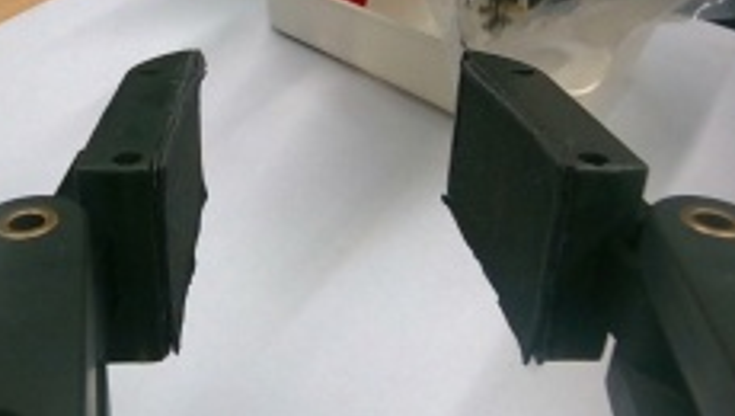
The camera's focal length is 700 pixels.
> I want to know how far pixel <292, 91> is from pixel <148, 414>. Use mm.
Approximately 216mm
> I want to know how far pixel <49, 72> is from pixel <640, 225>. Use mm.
Approximately 403mm
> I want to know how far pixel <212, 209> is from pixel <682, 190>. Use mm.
Approximately 253mm
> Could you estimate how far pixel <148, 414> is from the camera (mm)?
Approximately 270mm
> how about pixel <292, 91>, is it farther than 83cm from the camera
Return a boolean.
False
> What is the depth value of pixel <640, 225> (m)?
Approximately 0.085m
